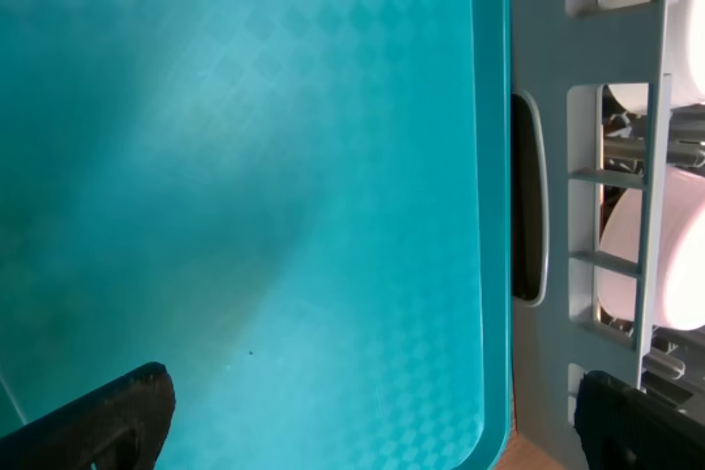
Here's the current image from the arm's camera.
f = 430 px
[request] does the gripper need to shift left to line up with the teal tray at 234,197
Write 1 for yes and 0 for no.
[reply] 1
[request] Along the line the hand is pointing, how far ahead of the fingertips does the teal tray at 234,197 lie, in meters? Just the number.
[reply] 0.128
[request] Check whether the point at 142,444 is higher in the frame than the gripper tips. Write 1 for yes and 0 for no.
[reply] 0
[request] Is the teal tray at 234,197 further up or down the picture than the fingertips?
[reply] up
